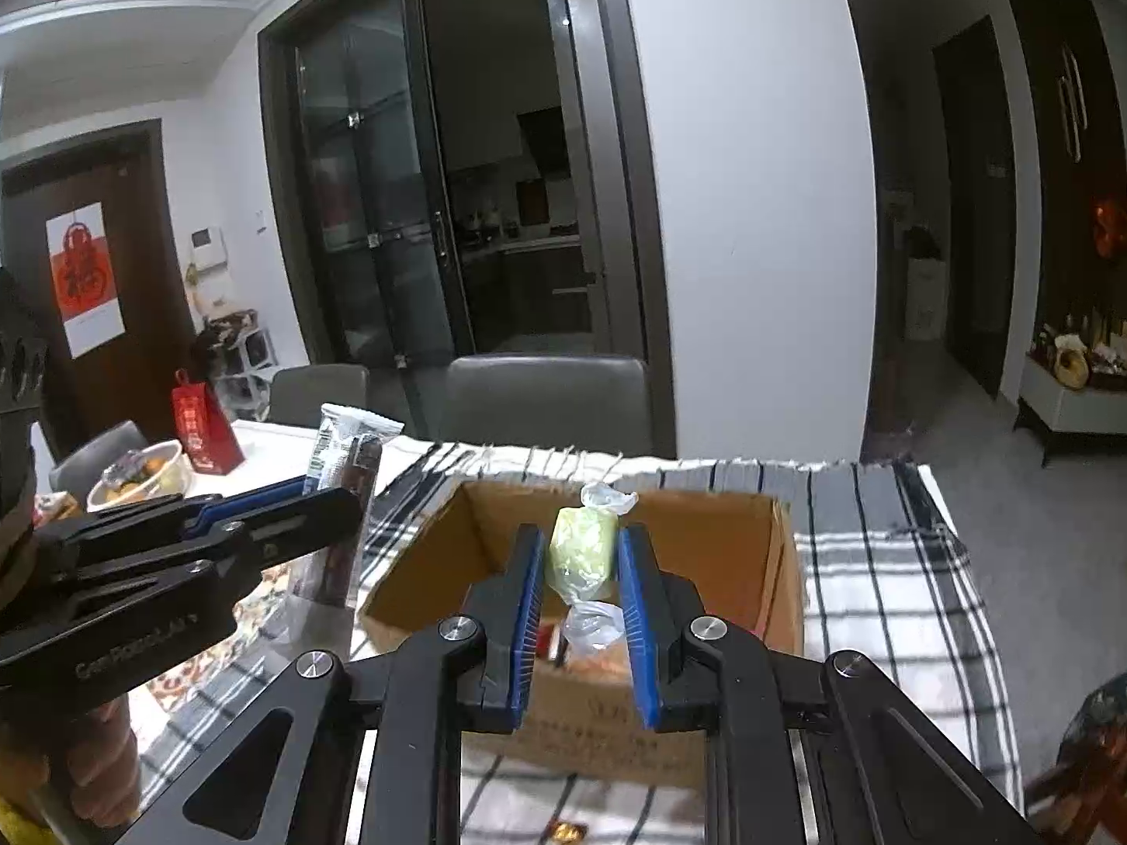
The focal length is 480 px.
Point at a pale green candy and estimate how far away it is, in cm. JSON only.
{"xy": [580, 554], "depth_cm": 11.7}
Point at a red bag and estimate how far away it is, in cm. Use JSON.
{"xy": [213, 449], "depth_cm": 72.3}
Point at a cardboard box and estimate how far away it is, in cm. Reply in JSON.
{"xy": [730, 544], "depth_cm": 30.5}
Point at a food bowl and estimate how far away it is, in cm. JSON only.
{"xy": [175, 477], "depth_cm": 67.2}
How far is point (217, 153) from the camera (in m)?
1.540
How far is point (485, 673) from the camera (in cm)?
7.1
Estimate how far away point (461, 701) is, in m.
0.065
